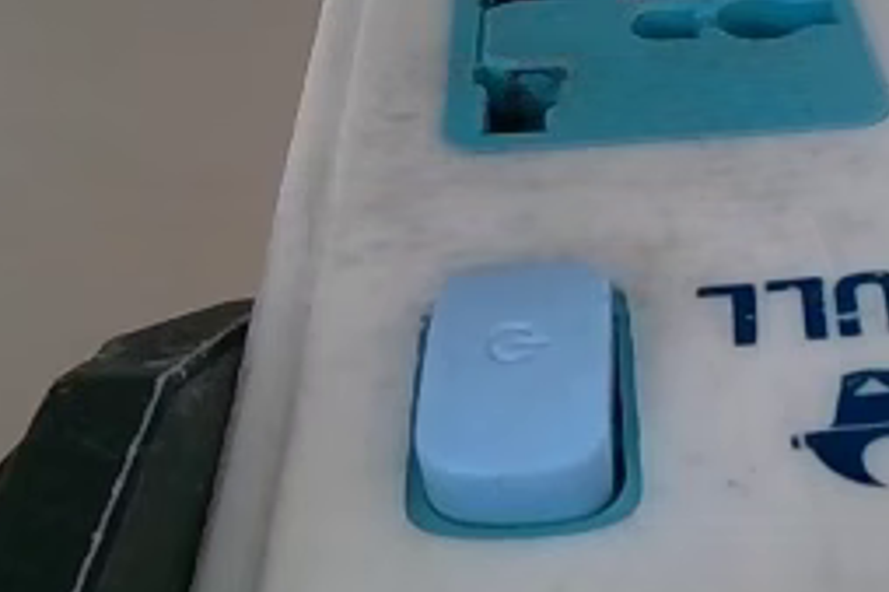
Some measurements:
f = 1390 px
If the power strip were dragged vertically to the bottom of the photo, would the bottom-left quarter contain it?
No.

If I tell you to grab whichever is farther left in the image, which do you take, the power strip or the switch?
The switch.

